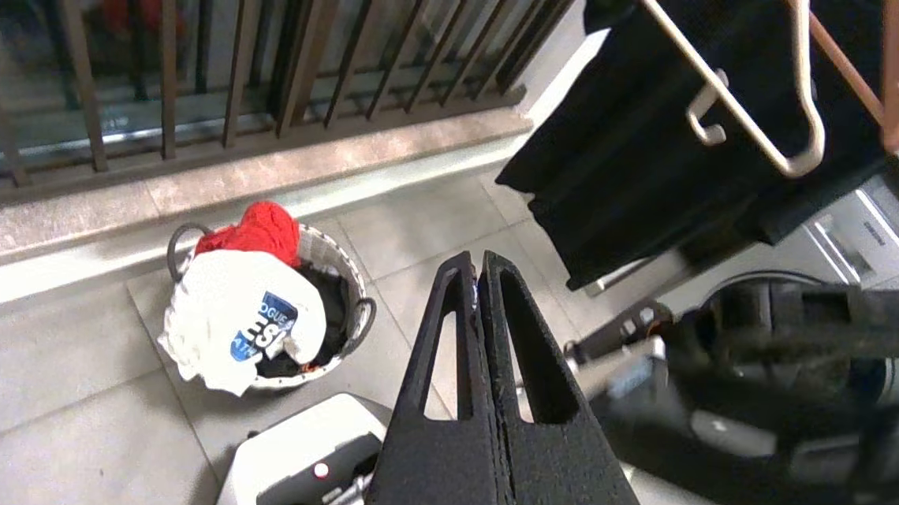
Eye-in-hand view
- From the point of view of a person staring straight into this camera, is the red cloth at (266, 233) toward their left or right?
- Right
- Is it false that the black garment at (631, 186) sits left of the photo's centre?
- Yes
